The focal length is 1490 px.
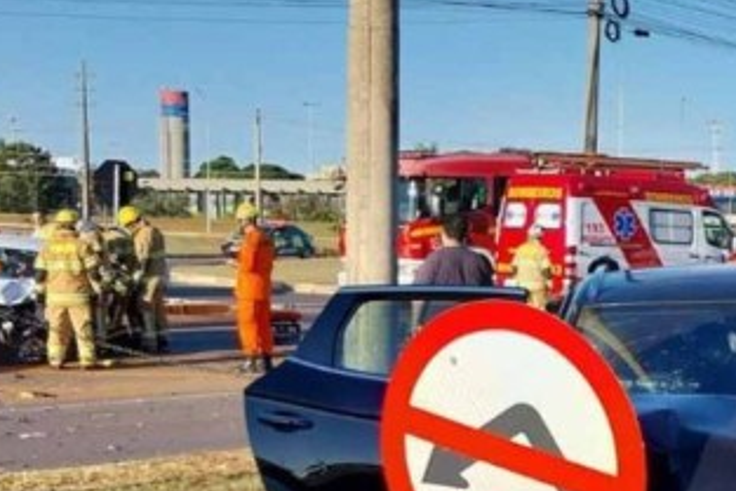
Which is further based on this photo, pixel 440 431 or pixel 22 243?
pixel 22 243

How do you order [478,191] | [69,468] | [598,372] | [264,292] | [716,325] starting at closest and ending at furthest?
1. [598,372]
2. [716,325]
3. [69,468]
4. [264,292]
5. [478,191]

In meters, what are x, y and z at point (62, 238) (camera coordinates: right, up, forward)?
(-3.29, 0.07, 16.33)

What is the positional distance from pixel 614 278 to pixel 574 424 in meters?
2.28

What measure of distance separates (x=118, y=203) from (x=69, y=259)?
4115 millimetres

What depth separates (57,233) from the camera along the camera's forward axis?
16.5 metres

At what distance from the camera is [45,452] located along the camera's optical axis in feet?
36.5

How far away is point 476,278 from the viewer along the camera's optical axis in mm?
11691

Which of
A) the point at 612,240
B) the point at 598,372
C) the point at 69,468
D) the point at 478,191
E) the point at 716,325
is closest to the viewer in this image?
the point at 598,372

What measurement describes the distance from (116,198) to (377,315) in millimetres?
15407

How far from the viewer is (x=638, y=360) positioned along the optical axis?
14.5ft

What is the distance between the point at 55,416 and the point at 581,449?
10.8 metres

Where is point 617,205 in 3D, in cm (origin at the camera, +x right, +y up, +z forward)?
(419, 68, 2495)

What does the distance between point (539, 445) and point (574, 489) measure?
0.11 m

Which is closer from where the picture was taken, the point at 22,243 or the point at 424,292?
the point at 424,292

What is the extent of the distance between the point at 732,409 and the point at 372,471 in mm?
1442

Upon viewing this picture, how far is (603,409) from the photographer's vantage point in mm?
2832

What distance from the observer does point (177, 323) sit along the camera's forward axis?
23946mm

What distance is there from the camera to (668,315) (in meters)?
4.64

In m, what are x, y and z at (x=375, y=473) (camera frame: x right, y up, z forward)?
(0.02, -0.71, 4.61)

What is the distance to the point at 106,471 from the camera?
9839 mm

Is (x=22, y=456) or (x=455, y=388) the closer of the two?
(x=455, y=388)

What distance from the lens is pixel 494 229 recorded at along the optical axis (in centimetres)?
2724
